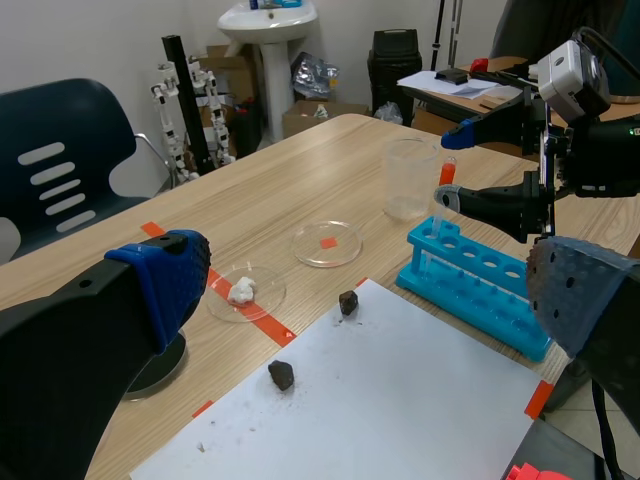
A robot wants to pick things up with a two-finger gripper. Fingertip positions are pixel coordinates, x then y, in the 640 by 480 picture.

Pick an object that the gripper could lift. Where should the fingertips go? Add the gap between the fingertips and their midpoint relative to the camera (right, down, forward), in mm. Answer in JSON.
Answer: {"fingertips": [[229, 307], [260, 280]], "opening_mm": 51, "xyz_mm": [-89, 53, 446]}

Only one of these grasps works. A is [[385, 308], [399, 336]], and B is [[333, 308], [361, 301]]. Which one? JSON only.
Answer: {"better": "B", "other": "misses"}

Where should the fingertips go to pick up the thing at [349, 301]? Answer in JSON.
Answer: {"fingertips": [[330, 307], [366, 307]]}

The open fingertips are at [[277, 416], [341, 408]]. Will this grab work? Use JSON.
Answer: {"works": false, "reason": "misses"}

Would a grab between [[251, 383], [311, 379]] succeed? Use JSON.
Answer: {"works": true}

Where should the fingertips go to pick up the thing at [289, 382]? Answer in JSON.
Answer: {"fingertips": [[260, 383], [304, 372]]}

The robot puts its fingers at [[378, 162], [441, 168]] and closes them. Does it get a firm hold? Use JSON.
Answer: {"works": true}

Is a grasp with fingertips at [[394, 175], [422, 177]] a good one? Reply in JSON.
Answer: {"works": false, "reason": "too_narrow"}

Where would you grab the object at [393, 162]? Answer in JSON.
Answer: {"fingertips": [[376, 165], [442, 169]]}

